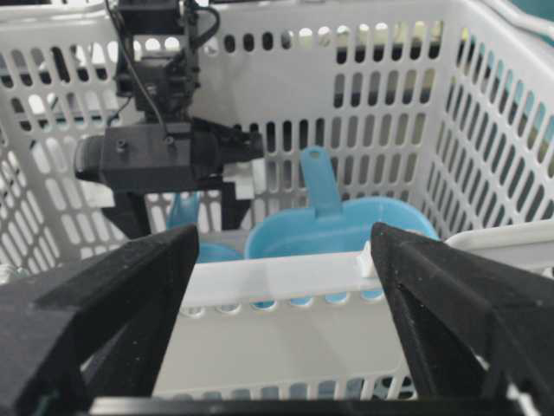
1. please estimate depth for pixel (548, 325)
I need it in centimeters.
~8.0 cm
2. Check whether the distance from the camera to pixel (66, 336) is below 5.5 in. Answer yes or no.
Yes
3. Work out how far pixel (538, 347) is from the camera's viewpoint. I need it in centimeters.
~7.9 cm
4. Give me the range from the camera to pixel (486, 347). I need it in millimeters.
~97 mm
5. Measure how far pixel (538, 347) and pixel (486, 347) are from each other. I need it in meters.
~0.019 m
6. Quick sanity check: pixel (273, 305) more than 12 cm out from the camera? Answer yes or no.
Yes
